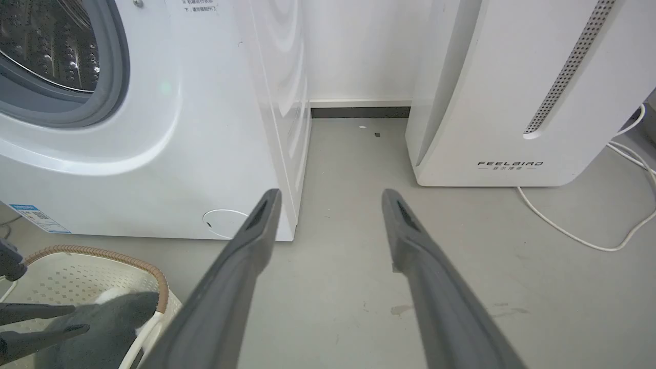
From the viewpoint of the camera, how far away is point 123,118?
0.349 meters

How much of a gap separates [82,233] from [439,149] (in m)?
0.849

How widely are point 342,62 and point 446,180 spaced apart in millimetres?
459

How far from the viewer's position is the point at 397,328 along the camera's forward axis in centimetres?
44.8

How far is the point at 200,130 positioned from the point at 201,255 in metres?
0.346

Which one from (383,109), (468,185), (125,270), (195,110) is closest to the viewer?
(195,110)

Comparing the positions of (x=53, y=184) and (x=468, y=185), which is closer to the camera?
(x=53, y=184)

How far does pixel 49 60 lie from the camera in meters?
0.391

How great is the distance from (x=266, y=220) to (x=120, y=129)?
0.398 meters

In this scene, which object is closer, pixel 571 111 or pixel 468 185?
pixel 571 111

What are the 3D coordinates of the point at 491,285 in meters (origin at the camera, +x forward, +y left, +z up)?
(0.489, -0.323, -0.202)

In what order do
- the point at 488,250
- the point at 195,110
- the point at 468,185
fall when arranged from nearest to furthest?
the point at 195,110 → the point at 488,250 → the point at 468,185

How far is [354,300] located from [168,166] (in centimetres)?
40.3

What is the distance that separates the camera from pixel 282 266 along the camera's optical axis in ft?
1.772

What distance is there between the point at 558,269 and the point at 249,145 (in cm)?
64.0

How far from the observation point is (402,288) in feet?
1.632

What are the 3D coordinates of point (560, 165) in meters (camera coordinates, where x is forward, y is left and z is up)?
(0.556, -0.530, 0.039)

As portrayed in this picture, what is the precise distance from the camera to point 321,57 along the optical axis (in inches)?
29.95

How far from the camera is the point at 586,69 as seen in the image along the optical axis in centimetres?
38.5

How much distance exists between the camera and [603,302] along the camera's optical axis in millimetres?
444

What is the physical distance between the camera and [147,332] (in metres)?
0.308

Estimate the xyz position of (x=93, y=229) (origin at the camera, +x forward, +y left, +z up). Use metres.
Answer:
(0.556, 0.531, -0.106)

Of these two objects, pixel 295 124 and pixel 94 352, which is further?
pixel 295 124
